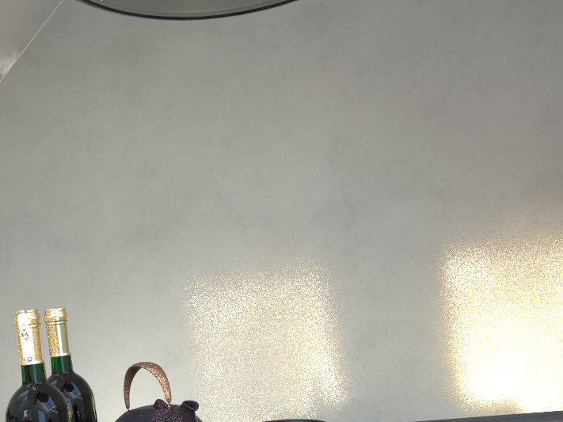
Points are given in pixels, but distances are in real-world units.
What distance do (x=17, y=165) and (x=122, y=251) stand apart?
3.22 feet

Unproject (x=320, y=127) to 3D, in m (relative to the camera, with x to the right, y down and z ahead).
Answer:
(0.25, -0.54, 4.70)

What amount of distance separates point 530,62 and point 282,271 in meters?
2.03

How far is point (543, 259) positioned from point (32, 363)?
4.13 meters

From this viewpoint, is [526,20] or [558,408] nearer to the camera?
[558,408]

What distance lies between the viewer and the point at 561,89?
15.3ft

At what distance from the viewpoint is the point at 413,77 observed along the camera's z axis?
4.71m

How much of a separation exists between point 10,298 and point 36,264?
0.30m

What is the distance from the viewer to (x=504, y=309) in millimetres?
4510

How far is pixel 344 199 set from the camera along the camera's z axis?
15.2 feet

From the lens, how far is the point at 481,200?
181 inches

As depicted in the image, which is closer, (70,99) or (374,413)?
(374,413)

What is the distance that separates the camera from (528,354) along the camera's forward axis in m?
4.47

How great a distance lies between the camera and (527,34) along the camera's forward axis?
4.70 m

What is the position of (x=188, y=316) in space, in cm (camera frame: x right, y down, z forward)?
(-63, 71, 461)

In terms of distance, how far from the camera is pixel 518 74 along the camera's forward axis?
467 centimetres

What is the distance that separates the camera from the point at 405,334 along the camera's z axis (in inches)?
178

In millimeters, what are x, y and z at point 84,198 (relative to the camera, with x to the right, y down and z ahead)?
(-1365, -93, 4736)

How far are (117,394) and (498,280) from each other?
8.57ft

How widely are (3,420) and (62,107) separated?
7.40ft

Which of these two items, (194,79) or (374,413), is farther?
(194,79)
